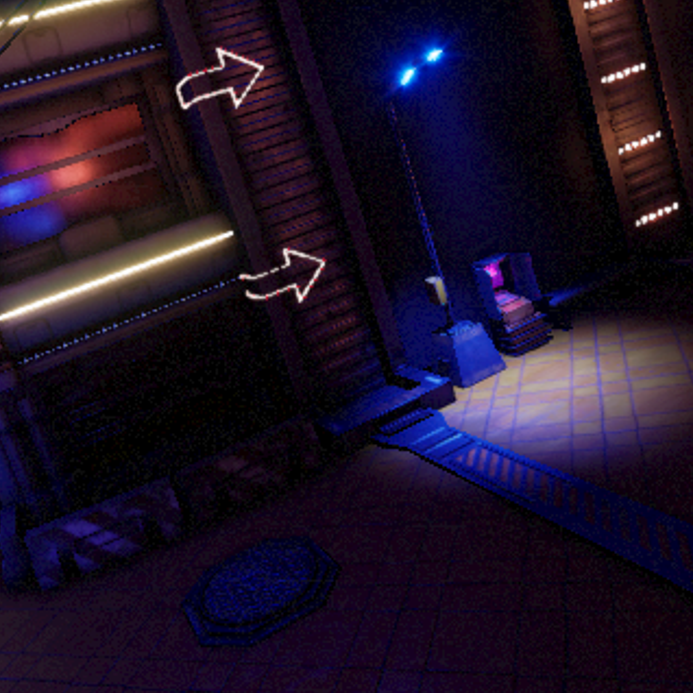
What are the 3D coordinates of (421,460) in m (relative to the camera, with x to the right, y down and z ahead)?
(1.12, 1.78, 11.71)

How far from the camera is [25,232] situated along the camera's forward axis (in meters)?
12.4

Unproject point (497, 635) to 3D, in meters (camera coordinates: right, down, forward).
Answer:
(1.48, 2.91, 7.74)

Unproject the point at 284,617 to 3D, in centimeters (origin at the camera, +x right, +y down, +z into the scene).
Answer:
(-82, 325, 879)

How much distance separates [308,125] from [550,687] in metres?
10.0

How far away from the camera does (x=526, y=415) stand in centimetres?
1223

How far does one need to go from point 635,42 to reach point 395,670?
15010mm

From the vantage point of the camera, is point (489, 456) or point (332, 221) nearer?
point (489, 456)

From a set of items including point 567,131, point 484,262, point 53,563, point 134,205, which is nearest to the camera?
point 53,563

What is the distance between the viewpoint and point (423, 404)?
13204 millimetres

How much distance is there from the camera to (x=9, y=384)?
457 inches

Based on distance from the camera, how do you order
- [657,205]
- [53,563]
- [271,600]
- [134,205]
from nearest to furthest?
[271,600] < [53,563] < [134,205] < [657,205]

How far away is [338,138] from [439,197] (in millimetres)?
2794

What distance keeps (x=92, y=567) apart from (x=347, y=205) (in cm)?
793

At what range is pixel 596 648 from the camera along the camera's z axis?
7.29 meters

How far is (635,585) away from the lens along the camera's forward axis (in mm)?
7945

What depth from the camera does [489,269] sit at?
49.0 ft

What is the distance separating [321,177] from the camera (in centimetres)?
1350

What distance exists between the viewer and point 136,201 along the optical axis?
13.3 metres

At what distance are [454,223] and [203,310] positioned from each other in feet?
18.7

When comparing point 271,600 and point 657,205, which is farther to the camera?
point 657,205

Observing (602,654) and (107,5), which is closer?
(602,654)

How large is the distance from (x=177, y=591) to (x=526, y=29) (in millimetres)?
13368
